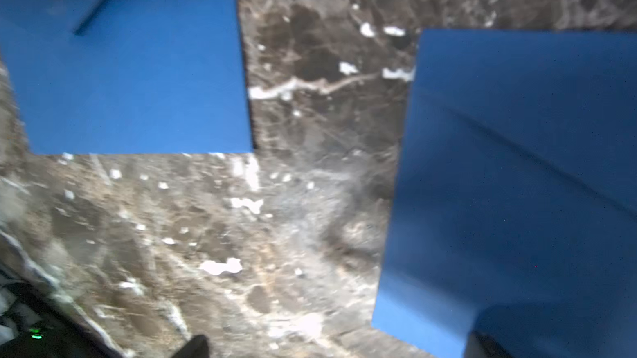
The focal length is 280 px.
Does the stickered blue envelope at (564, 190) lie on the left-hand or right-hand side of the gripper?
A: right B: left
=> A
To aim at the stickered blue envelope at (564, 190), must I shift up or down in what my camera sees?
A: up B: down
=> A
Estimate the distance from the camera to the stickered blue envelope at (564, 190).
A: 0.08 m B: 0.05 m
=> A
